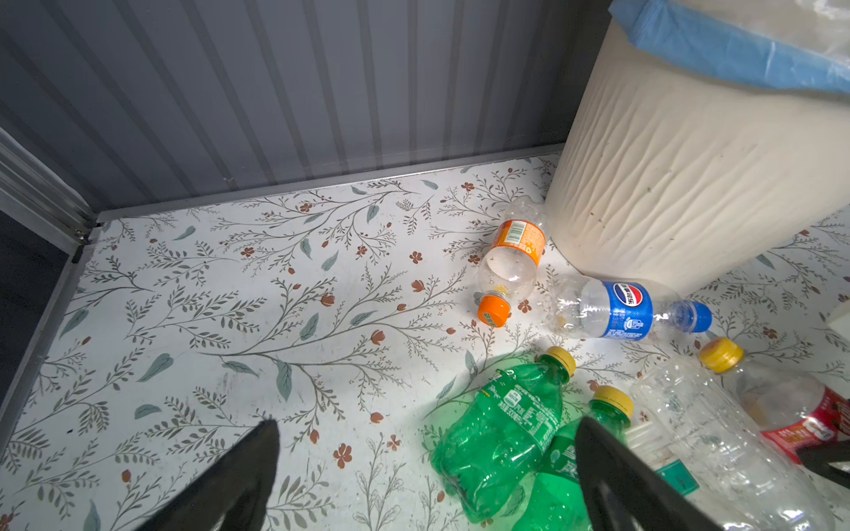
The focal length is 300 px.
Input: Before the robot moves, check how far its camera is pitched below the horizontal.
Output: 56°
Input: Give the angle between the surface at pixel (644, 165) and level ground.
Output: 85°
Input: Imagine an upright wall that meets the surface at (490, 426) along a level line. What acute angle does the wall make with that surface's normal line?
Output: 16°
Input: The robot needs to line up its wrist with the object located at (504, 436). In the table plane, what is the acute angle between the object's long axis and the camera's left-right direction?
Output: 43°
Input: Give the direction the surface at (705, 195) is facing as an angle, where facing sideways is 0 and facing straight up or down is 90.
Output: 1°
